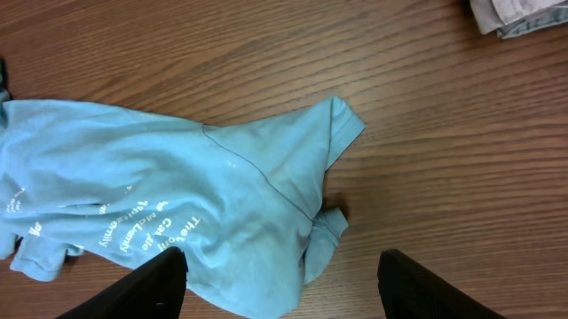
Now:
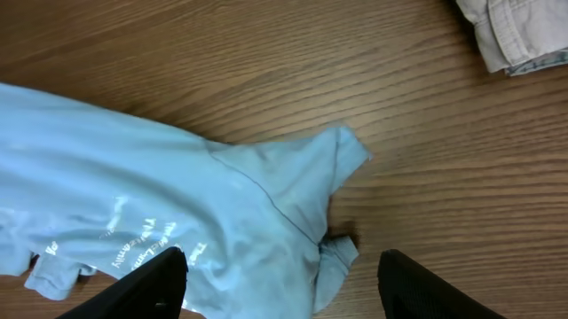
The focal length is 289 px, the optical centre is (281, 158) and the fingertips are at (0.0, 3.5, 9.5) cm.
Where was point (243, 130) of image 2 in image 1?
[228, 103]
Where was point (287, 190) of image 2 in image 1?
[280, 166]
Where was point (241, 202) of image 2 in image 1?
[235, 181]
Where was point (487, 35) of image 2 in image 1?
out of view
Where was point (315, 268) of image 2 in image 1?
[306, 241]
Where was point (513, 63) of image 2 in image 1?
[506, 21]
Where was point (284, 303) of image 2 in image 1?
[274, 280]
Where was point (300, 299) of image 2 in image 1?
[291, 275]
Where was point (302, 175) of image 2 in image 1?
[296, 150]
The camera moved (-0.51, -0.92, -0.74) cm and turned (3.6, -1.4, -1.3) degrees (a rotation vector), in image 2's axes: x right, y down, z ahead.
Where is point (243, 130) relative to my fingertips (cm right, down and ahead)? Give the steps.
Match in image 1: (228, 103)
Lens distortion: small
Corrected for the turn = (228, 103) rotated by (-3.6, 1.4, 1.3) degrees = (237, 121)
Parallax in y = 121 - 130 = -9 px, too small to triangulate
Estimated depth: about 30.1 cm
Right of the camera = (x - centre x) * depth / focal length = (243 - 281) * 30.1 / 289 = -4.0 cm
Down from the camera = (y - centre y) * depth / focal length = (130 - 158) * 30.1 / 289 = -2.9 cm
From the fingertips = (right, down, depth) - fingertips = (-4.0, -2.9, 30.1) - (0.0, 3.5, 9.5) = (-4.0, -6.4, 20.6) cm
If I closed now, would that point be between the fingertips? no
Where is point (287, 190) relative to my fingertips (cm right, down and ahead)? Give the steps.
Match in image 1: (280, 166)
Lens distortion: small
Corrected for the turn = (280, 166) rotated by (-3.6, 1.4, 1.3) degrees = (287, 184)
Parallax in y = 184 - 190 = -6 px, too small to triangulate
Estimated depth: about 26.7 cm
Right of the camera = (x - centre x) * depth / focal length = (287 - 281) * 26.7 / 289 = 0.6 cm
Down from the camera = (y - centre y) * depth / focal length = (190 - 158) * 26.7 / 289 = 3.0 cm
From the fingertips = (right, down, depth) - fingertips = (0.6, 3.0, 26.7) - (0.0, 3.5, 9.5) = (0.6, -0.5, 17.2) cm
If I closed now, would that point be between the fingertips? no
